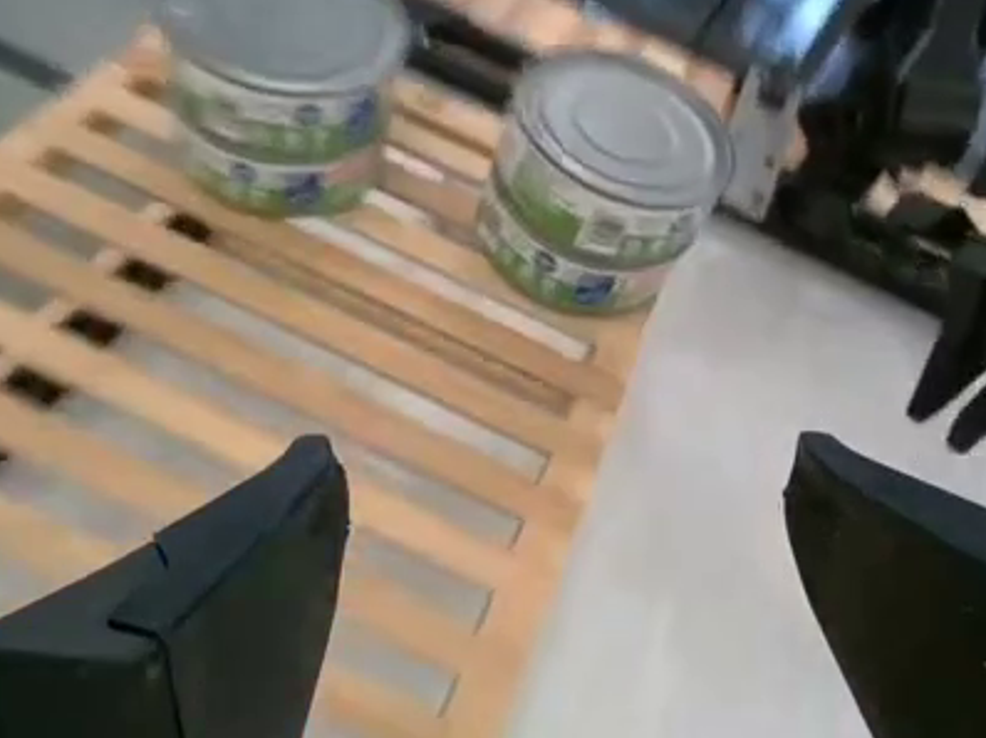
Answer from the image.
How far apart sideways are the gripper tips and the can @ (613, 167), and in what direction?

Right: 3.0 centimeters

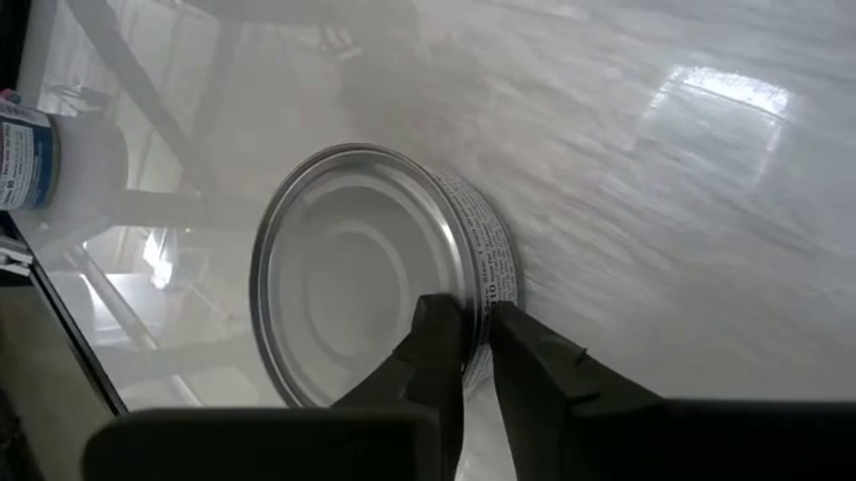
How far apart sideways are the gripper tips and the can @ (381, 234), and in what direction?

Left: 2.4 centimeters

